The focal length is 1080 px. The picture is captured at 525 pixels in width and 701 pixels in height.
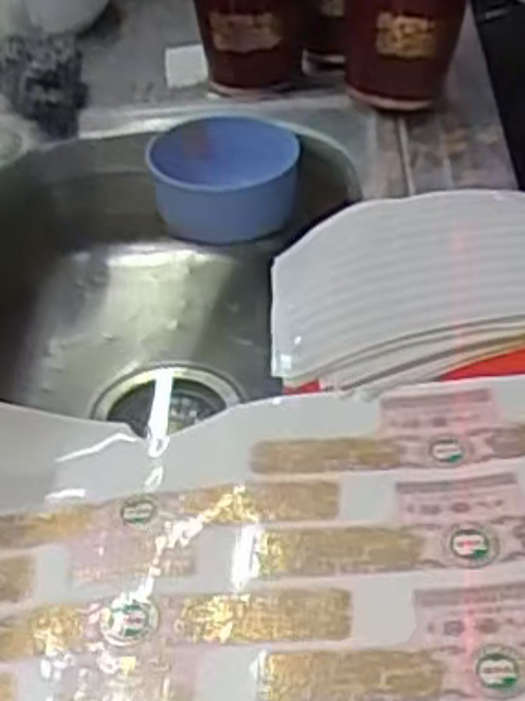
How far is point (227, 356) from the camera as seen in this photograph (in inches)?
30.01

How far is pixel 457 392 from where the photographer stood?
0.564 metres

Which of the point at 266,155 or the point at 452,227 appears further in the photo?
the point at 266,155

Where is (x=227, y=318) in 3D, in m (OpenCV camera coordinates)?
(-0.025, -0.022, 0.794)

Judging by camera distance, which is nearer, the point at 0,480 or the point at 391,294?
the point at 0,480

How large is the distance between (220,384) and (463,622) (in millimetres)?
347

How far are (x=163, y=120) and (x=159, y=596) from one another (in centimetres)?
49.1

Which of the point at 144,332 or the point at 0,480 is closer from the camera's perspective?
the point at 0,480

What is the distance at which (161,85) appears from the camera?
0.906 meters

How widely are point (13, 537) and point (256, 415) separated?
0.460 feet

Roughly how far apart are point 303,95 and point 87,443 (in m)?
0.401

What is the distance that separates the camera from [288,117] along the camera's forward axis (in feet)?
2.804

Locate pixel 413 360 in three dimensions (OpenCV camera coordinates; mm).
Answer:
(82, 6, 591)

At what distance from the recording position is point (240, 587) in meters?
0.468

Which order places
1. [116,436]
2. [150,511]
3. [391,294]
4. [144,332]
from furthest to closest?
[144,332] → [391,294] → [116,436] → [150,511]

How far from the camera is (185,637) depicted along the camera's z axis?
17.73 inches

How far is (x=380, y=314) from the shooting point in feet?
2.251

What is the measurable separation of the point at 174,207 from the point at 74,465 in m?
0.282

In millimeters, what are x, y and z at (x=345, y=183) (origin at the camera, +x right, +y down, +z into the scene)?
(61, -119, 808)

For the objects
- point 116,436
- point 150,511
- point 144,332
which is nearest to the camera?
point 150,511

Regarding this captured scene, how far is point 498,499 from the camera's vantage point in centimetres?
49.2

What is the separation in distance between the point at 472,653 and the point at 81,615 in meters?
0.169

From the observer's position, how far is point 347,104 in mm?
848
